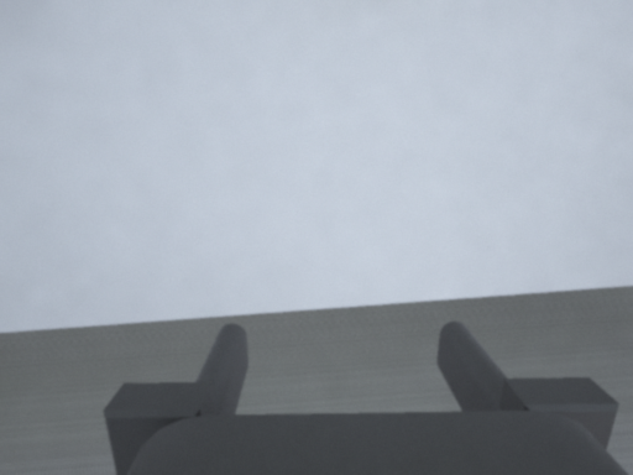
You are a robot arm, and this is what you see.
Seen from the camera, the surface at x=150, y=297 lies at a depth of 14 inches.
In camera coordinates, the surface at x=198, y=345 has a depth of 24 inches.
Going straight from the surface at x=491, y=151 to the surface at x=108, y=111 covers 14 inches.
